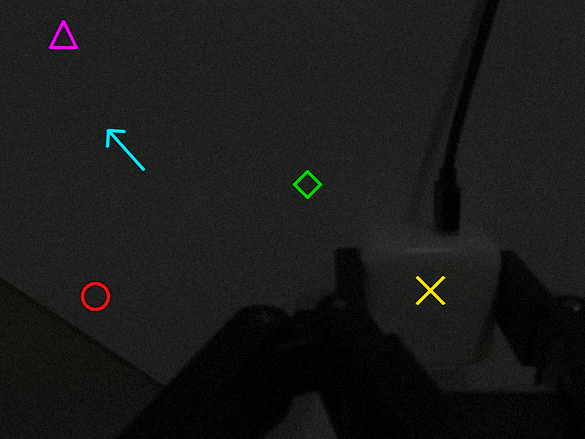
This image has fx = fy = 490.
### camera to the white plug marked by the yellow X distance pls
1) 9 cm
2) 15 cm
2

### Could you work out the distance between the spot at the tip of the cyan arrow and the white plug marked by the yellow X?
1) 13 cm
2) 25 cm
1

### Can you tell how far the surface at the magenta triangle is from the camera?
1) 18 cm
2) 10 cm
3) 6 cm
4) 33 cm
1

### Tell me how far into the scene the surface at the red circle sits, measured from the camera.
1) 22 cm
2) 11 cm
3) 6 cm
1

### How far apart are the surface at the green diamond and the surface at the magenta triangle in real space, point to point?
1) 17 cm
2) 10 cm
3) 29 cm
2

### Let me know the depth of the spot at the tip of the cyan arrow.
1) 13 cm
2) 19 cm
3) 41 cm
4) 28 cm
2

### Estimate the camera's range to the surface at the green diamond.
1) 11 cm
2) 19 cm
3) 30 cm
2

